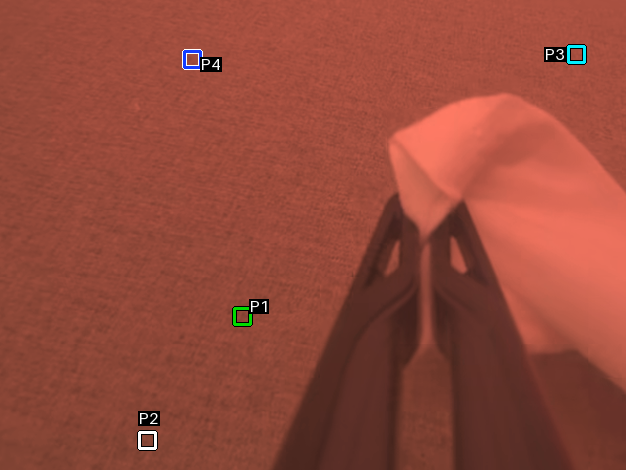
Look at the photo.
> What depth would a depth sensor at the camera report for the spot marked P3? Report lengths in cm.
26.9 cm
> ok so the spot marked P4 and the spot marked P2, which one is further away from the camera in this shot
the spot marked P4
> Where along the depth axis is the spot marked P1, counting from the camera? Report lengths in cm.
17.5 cm
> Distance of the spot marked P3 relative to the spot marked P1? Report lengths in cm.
23.6 cm
